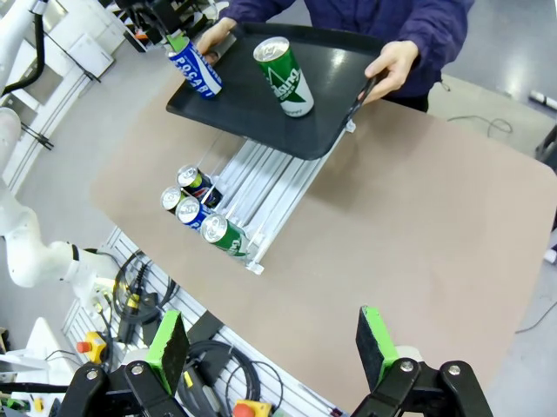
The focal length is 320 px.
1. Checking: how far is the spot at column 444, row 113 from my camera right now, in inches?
60.9 inches
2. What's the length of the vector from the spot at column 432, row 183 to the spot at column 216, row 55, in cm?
55.5 centimetres
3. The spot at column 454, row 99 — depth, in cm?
155.3 centimetres
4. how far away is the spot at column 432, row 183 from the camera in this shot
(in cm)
55.7 centimetres
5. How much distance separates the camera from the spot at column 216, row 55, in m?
0.668 metres
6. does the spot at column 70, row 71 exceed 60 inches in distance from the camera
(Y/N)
Y
